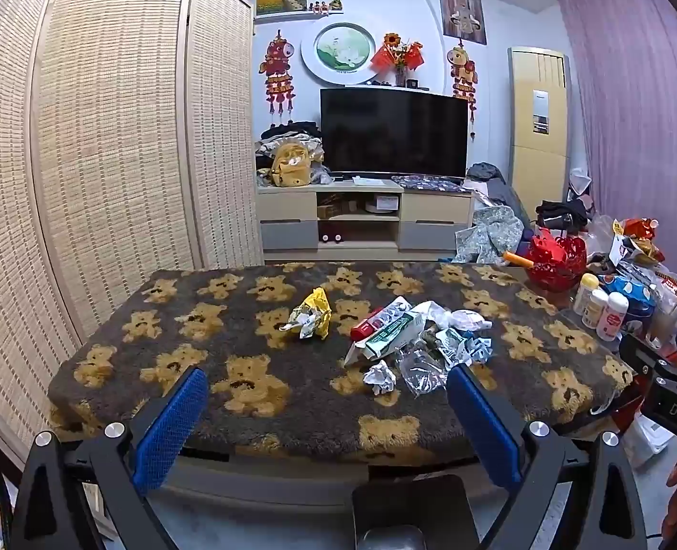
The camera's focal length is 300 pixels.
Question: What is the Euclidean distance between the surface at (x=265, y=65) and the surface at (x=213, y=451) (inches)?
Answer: 94.9 inches

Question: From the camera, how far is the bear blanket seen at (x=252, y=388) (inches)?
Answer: 15.7 inches

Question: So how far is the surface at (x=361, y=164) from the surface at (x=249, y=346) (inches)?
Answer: 70.5 inches

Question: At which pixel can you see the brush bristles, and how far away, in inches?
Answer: No brush bristles in view, so I can't say.

